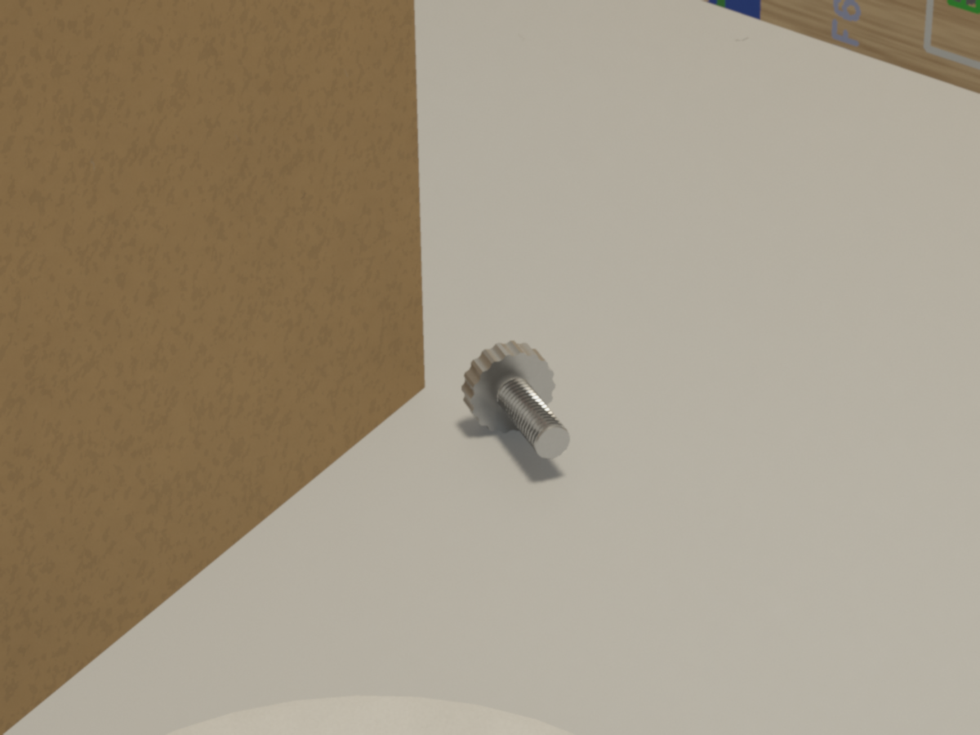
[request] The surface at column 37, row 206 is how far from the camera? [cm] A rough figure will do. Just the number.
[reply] 59
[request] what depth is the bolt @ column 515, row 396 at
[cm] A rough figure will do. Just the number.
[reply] 73
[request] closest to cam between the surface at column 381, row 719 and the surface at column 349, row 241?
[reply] surface at column 381, row 719
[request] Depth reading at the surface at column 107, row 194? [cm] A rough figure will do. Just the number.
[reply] 62
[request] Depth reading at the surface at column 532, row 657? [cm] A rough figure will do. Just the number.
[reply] 66
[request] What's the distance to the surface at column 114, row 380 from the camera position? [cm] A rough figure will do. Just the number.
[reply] 64
